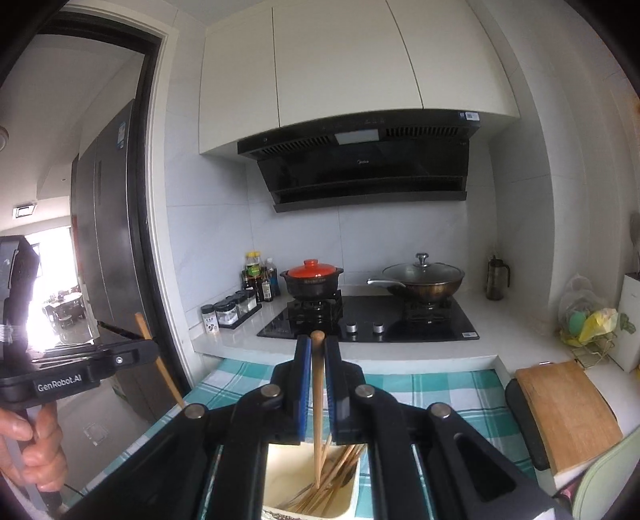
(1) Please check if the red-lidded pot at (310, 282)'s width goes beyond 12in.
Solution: No.
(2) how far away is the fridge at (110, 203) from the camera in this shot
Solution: Roughly 30.1in.
